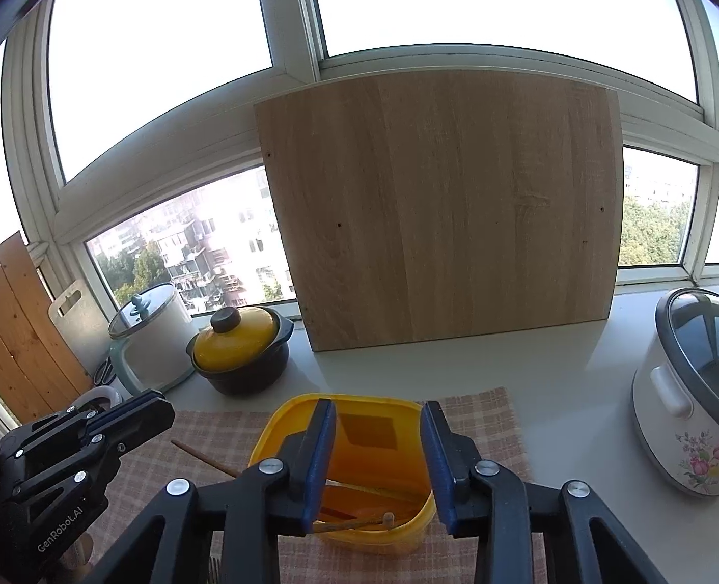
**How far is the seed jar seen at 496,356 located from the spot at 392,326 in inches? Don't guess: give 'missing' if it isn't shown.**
missing

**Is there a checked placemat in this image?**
yes

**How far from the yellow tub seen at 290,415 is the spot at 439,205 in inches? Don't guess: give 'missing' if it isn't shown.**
12.7 in or so.

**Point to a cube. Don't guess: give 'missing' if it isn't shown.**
missing

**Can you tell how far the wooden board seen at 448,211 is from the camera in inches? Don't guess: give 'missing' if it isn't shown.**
Estimated at 16.2 in.

